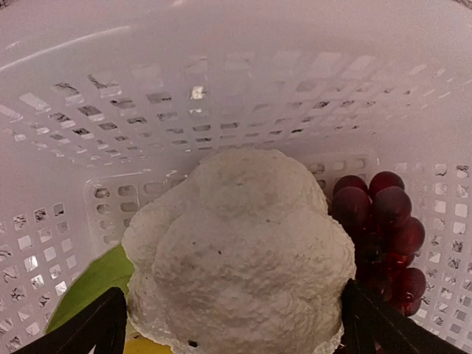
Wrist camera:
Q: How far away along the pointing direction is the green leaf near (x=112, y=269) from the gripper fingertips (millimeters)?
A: 10 mm or so.
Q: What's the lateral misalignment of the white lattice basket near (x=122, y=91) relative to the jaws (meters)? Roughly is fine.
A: Around 0.03 m left.
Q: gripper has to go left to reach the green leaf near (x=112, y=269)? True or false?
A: True.
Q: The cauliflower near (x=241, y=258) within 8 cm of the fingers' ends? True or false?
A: True.
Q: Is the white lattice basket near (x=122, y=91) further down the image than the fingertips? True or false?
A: False.
